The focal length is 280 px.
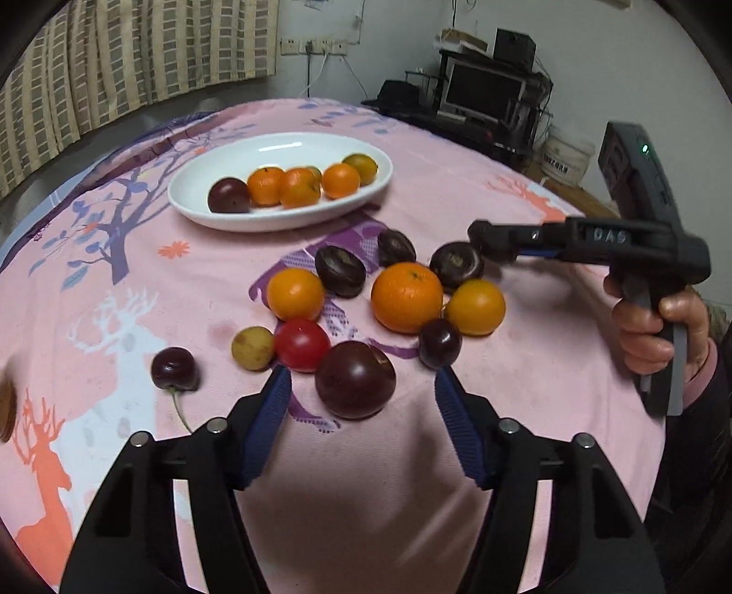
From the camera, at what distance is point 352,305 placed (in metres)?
0.193

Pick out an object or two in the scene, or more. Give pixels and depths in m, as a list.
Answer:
- white oval dish [201, 183]: 0.283 m
- red tomato [302, 344]: 0.143 m
- chestnut [456, 264]: 0.185 m
- monitor [485, 92]: 1.055 m
- small yellow fruit [253, 347]: 0.142 m
- cherry [175, 368]: 0.125 m

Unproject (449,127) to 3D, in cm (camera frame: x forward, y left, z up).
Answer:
(95.3, -35.6, 70.9)

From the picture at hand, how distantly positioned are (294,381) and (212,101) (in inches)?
45.78

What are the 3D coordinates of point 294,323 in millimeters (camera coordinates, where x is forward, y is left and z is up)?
(149, 37, -12)

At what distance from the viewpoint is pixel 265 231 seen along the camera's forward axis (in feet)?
0.777

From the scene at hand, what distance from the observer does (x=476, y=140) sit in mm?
905

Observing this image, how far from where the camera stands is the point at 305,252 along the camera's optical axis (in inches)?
8.74

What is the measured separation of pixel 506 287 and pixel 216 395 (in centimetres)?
22.6

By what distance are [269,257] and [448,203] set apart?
0.685 ft

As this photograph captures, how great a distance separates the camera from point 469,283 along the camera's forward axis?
6.91 inches

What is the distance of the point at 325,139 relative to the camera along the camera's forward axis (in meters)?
0.360

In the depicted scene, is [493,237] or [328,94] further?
[328,94]

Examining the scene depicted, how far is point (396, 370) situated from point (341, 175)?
0.186 meters

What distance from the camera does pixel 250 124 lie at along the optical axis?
50.8 cm

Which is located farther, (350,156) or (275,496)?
(350,156)

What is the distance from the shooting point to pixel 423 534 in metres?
0.098

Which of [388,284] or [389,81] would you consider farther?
[389,81]
